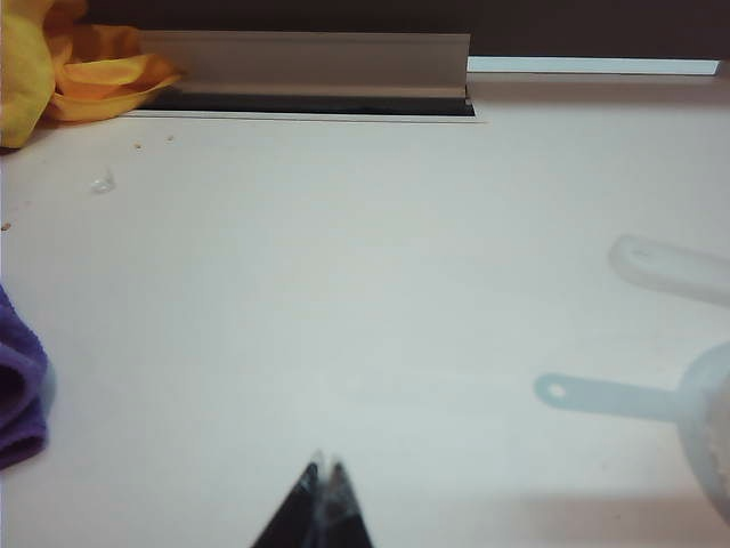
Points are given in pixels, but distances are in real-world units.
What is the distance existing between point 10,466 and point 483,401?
21.1cm

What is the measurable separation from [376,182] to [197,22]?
332 millimetres

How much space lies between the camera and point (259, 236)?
359 millimetres

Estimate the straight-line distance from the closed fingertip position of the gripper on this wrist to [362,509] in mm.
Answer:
125

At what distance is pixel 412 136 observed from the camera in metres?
0.490

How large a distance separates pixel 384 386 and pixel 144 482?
113 millimetres

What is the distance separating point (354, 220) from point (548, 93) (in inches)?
13.10

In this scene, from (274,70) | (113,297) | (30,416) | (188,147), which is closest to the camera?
(30,416)

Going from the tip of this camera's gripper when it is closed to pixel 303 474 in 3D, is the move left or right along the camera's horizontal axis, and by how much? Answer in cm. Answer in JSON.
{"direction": "left", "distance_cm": 2.1}

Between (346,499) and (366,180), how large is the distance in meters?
0.271

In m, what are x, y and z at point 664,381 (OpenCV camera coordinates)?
(0.144, 0.053, 0.259)

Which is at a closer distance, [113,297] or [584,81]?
[113,297]

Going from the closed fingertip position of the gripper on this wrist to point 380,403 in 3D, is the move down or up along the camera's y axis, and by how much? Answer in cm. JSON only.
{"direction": "down", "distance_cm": 2.3}

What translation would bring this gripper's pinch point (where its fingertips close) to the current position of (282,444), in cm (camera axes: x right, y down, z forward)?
(-3.2, 3.7, 13.6)

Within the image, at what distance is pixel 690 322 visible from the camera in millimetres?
292

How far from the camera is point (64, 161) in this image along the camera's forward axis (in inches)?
17.69

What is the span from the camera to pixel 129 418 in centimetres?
24.2

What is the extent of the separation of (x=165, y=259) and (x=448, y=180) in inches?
8.81

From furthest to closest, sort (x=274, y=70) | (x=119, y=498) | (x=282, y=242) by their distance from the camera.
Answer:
(x=274, y=70), (x=282, y=242), (x=119, y=498)

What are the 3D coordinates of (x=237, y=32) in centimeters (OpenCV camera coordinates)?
(-14.9, -26.5, 56.7)

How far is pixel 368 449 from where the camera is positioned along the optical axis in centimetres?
22.9

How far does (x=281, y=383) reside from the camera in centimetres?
25.8

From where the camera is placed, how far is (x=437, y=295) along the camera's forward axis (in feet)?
1.019

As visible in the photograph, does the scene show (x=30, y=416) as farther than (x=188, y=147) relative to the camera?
No

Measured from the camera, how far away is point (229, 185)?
41.6cm

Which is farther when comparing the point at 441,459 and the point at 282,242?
the point at 282,242

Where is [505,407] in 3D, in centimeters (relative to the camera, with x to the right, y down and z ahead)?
(6.2, 6.2, 24.7)
